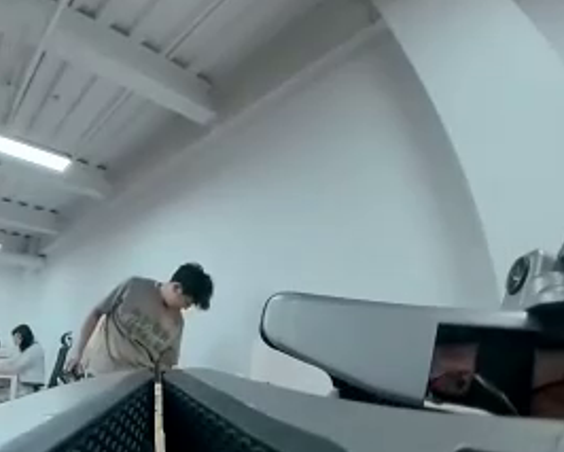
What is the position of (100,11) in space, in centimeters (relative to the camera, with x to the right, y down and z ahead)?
(-104.1, -138.2, 153.3)

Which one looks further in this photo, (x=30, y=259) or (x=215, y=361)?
(x=30, y=259)

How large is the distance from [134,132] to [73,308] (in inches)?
94.40

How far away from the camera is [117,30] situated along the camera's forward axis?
67.57 inches

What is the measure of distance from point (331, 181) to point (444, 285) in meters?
0.803

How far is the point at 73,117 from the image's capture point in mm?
2339

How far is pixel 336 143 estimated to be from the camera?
193.6 cm

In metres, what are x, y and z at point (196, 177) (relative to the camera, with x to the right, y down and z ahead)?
(-0.686, -0.403, 2.539)

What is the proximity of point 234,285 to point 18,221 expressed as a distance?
148.46 inches

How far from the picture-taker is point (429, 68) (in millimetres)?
1427

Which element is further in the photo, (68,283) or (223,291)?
(68,283)

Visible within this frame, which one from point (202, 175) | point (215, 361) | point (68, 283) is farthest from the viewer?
point (68, 283)

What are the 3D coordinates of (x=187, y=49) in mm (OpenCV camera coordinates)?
(-610, -1284, 2052)

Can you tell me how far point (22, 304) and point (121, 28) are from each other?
4633 mm

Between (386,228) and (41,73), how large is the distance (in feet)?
8.499

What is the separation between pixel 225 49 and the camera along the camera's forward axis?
214.3 centimetres

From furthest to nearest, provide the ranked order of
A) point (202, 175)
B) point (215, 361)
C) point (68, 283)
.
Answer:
point (68, 283), point (202, 175), point (215, 361)

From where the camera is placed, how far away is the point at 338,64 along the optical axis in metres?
1.993

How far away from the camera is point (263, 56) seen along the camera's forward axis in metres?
2.194

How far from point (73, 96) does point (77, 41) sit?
2.918ft

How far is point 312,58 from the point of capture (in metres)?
1.972

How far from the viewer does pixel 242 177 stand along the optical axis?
227.7cm

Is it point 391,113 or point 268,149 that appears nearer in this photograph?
point 391,113
